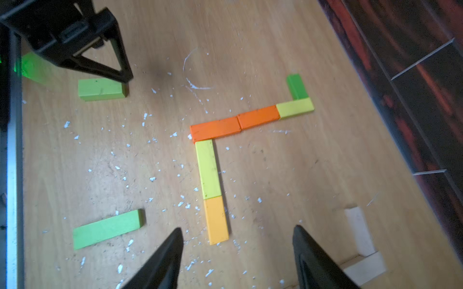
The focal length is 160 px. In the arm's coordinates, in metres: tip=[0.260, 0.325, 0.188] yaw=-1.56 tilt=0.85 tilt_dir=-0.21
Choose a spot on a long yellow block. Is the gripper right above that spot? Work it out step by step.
Long yellow block: at (208, 168)
Spot straight below the gripper: (207, 218)
Offset right in the picture ≈ -0.003 m
Offset up in the picture ≈ 0.071 m
Picture right, in the arm's axes = (cos(yaw), sin(yaw)) = (cos(-1.56), sin(-1.56)) = (0.011, -1.000)
Picture up, in the arm's axes = (-sin(yaw), cos(yaw)) = (1.000, 0.011)
Move = offset right · picture right + offset up · picture up = -0.003 · (0.011, -1.000) + 0.071 · (1.000, 0.011) = (0.071, 0.004) m
New position = tip + move = (0.260, 0.325) + (0.071, 0.004) = (0.331, 0.329) m
Distance to move = √(0.071² + 0.004²) = 0.071 m
Lined up (within 0.02 m)? 0.071 ≥ 0.02, so no
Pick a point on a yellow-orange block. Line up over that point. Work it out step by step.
Yellow-orange block: at (216, 220)
Spot straight below the gripper: (207, 218)
Offset right in the picture ≈ 0.014 m
Offset up in the picture ≈ -0.002 m
Picture right, in the arm's axes = (cos(yaw), sin(yaw)) = (cos(-1.56), sin(-1.56)) = (0.011, -1.000)
Picture up, in the arm's axes = (-sin(yaw), cos(yaw)) = (1.000, 0.011)
Move = offset right · picture right + offset up · picture up = 0.014 · (0.011, -1.000) + (-0.002) · (1.000, 0.011) = (-0.002, -0.014) m
New position = tip + move = (0.260, 0.325) + (-0.002, -0.014) = (0.258, 0.311) m
Distance to move = √((-0.002)² + (-0.014)²) = 0.014 m
Lined up to begin with (within 0.02 m)? 0.014 < 0.02, so yes
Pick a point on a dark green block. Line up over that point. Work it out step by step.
Dark green block: at (296, 86)
Spot straight below the gripper: (207, 218)
Offset right in the picture ≈ 0.183 m
Offset up in the picture ≈ 0.257 m
Picture right, in the arm's axes = (cos(yaw), sin(yaw)) = (cos(-1.56), sin(-1.56)) = (0.011, -1.000)
Picture up, in the arm's axes = (-sin(yaw), cos(yaw)) = (1.000, 0.011)
Move = offset right · picture right + offset up · picture up = 0.183 · (0.011, -1.000) + 0.257 · (1.000, 0.011) = (0.259, -0.180) m
New position = tip + move = (0.260, 0.325) + (0.259, -0.180) = (0.519, 0.145) m
Distance to move = √(0.259² + (-0.180)²) = 0.315 m
Lined up to begin with (within 0.02 m)? 0.315 ≥ 0.02, so no
